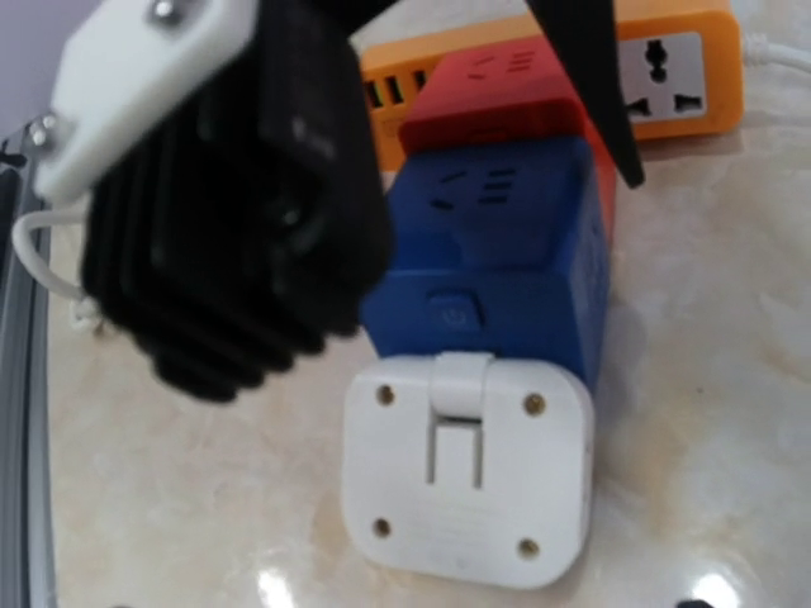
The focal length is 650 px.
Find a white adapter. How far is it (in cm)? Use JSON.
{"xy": [469, 450], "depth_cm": 15.9}
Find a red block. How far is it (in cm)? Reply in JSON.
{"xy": [504, 91], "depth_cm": 19.2}
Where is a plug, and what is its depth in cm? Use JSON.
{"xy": [499, 271], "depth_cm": 14.8}
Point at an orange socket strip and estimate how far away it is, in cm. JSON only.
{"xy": [398, 69], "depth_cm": 25.1}
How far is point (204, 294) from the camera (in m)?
0.062
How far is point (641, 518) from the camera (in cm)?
16.2
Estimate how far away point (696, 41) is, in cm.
20.8
